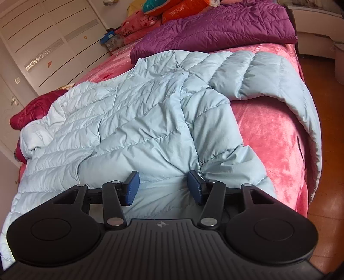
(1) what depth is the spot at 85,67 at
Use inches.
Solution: 86.4 in
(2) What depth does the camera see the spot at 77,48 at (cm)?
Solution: 200.7 cm
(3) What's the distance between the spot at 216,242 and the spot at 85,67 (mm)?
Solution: 2813 mm
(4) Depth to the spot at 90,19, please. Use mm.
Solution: 1971 mm
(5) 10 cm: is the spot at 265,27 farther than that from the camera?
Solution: yep
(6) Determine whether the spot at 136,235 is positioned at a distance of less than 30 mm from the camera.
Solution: nope
